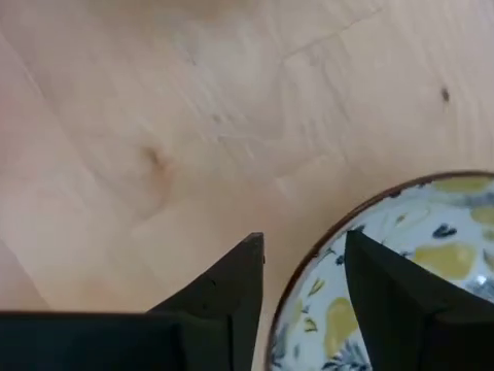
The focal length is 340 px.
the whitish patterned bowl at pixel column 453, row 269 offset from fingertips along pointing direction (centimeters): 2.9
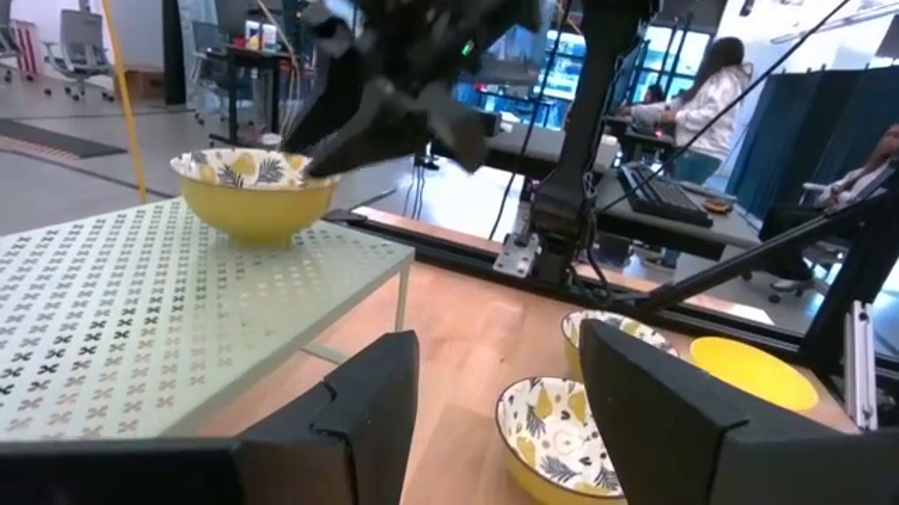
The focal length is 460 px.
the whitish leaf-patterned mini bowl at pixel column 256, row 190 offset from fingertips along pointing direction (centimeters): 19.5
